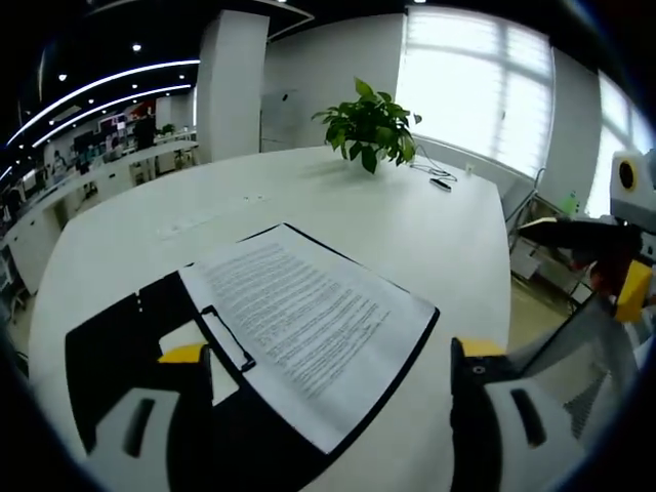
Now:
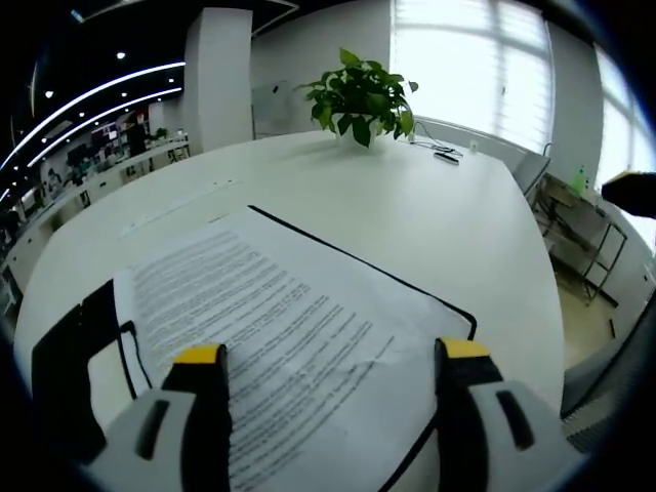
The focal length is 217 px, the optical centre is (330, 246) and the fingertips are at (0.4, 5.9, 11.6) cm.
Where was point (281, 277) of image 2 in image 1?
[322, 278]
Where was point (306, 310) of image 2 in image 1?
[340, 298]
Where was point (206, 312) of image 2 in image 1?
[277, 296]
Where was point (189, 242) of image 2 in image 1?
[245, 249]
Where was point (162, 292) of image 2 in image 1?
[238, 285]
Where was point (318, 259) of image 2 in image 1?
[343, 268]
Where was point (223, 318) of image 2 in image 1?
[289, 300]
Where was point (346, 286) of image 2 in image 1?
[362, 286]
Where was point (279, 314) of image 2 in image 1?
[324, 299]
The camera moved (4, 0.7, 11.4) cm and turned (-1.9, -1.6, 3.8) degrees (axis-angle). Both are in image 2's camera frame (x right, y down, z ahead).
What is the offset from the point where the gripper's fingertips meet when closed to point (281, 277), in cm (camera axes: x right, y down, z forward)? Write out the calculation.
In image 1: (322, 278)
Lens distortion: small
With the camera's turn undone = (322, 278) rotated by (1.9, 1.6, -3.8) degrees = (330, 271)
Parallax in x = 330 - 281 = 49 px
Pixels from centre = 330 - 330 = 0 px
Depth = (focal length * move right - pixels from centre * move ahead) / parallax = (217 * 4 - 0 * 11.4) / 49 = (868 - 0) / 49 = 868 / 49 = 17.7 cm
Right of the camera = (x - centre x) * depth / focal length = (281 - 330) * 17.7 / 217 = -4.0 cm
Down from the camera = (y - centre y) * depth / focal length = (277 - 246) * 17.7 / 217 = 2.5 cm
Offset = (right, down, depth) - fingertips = (-4.0, 2.5, 17.7) - (0.4, 5.9, 11.6) = (-4.4, -3.4, 6.1) cm
Between the fingers? no
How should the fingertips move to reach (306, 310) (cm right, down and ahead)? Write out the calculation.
In image 1: (340, 298)
Lens distortion: small
With the camera's turn undone = (340, 298) rotated by (1.9, 1.6, -3.8) degrees = (349, 290)
Parallax in x = 349 - 306 = 43 px
Pixels from centre = 349 - 330 = 19 px
Depth = (focal length * move right - pixels from centre * move ahead) / parallax = (217 * 4 - 19 * 11.4) / 43 = (868 - 216.6) / 43 = 651.4 / 43 = 15.1 cm
Right of the camera = (x - centre x) * depth / focal length = (306 - 330) * 15.1 / 217 = -1.7 cm
Down from the camera = (y - centre y) * depth / focal length = (310 - 246) * 15.1 / 217 = 4.5 cm
Offset = (right, down, depth) - fingertips = (-1.7, 4.5, 15.1) - (0.4, 5.9, 11.6) = (-2.1, -1.4, 3.5) cm
Between the fingers? no
